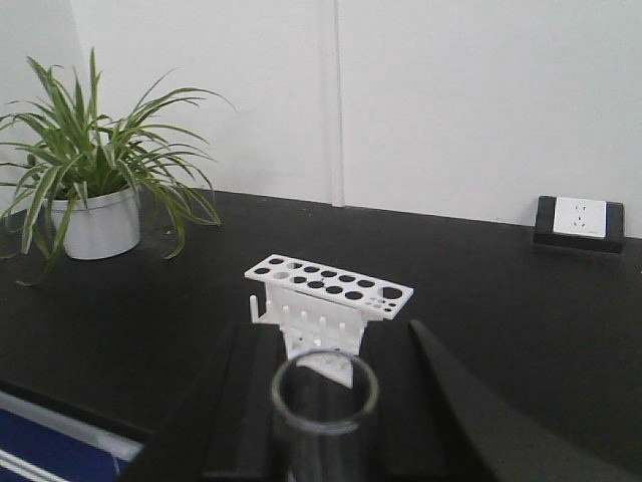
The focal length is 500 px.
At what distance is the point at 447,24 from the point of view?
0.950 meters

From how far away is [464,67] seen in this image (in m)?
0.965

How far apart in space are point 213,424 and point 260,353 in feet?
0.072

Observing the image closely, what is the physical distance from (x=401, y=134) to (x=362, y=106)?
104 millimetres

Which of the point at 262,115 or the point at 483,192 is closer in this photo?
the point at 483,192

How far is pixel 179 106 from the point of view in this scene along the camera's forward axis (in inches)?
50.50

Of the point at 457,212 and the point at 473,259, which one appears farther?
the point at 457,212

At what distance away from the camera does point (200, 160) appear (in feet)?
4.330

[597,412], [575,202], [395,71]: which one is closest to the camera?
[597,412]

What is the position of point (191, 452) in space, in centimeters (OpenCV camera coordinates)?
(-1.9, 3.4, 7.4)

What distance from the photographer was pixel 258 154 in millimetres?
1237

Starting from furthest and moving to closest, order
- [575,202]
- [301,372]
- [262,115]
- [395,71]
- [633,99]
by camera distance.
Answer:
[262,115] → [395,71] → [575,202] → [633,99] → [301,372]

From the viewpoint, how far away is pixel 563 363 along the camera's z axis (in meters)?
0.623

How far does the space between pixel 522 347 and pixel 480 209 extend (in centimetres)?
45.5

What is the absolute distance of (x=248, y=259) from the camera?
3.057 ft

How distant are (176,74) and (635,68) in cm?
98.9

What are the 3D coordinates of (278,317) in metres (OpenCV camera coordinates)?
(-0.058, 0.130, 0.688)

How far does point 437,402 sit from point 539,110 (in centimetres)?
97.1

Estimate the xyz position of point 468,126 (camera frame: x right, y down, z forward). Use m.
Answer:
(0.299, -0.198, 1.003)

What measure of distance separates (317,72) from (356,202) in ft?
1.009

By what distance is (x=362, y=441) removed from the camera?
8.1 centimetres

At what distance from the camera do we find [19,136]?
3.994 feet

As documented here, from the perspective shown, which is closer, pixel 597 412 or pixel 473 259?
pixel 597 412
